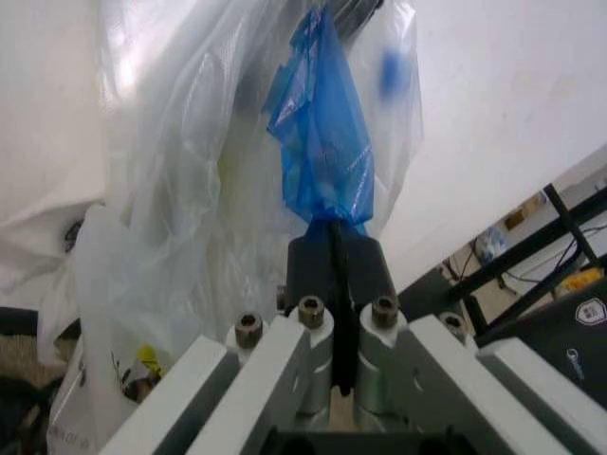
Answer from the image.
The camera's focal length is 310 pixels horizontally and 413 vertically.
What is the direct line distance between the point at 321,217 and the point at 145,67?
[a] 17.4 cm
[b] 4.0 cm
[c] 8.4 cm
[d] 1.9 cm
[a]
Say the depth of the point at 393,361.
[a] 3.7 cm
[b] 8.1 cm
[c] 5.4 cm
[b]
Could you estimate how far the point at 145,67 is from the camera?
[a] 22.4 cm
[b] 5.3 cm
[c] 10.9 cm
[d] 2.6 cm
[a]
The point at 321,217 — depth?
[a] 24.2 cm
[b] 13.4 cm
[b]
